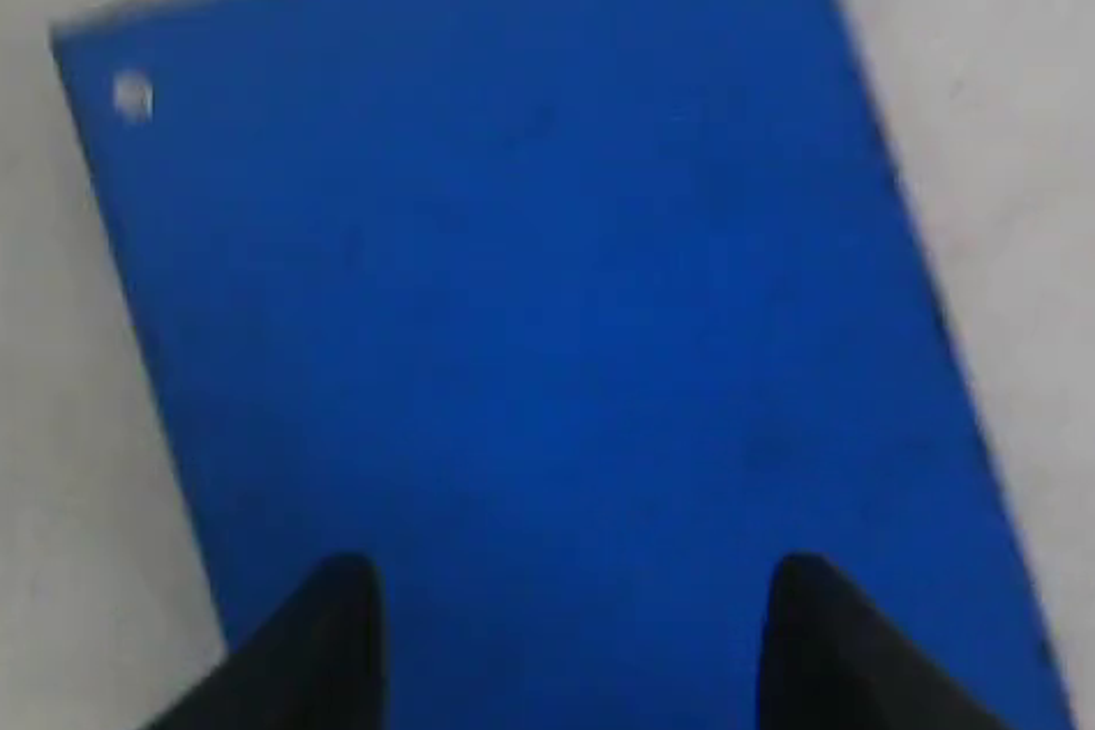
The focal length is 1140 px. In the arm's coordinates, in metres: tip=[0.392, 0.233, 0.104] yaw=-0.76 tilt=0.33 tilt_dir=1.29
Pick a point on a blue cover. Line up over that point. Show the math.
Blue cover: at (534, 292)
Going straight down, the gripper lands at: (636, 486)
Error right in the image ~ -0.020 m
Error up in the image ~ 0.034 m
Image right, in the arm's axes = (cos(yaw), sin(yaw)) = (cos(-0.76), sin(-0.76)) = (0.725, -0.689)
Image up, in the arm's axes = (-sin(yaw), cos(yaw)) = (0.689, 0.725)
Move = error right * image right + error up * image up = -0.020 * (0.725, -0.689) + 0.034 * (0.689, 0.725) = (0.009, 0.038) m
New position = tip + move = (0.392, 0.233) + (0.009, 0.038) = (0.401, 0.271) m
Distance to move = sqrt(0.009**2 + 0.038**2) = 0.039 m
Lined up before moving (within 0.02 m)? 0.039 >= 0.02, so no
